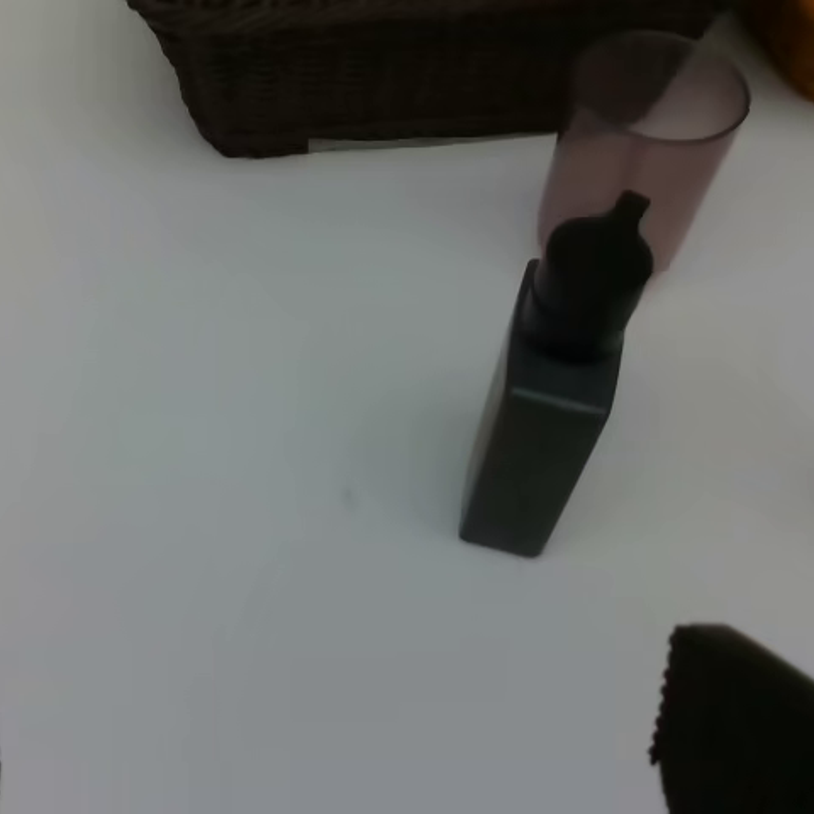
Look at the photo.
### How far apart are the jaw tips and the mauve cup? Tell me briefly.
39.1 cm, roughly.

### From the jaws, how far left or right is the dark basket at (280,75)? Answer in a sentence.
It comes to 1.0 cm to the left.

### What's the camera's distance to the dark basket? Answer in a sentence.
I'd say 46.9 cm.

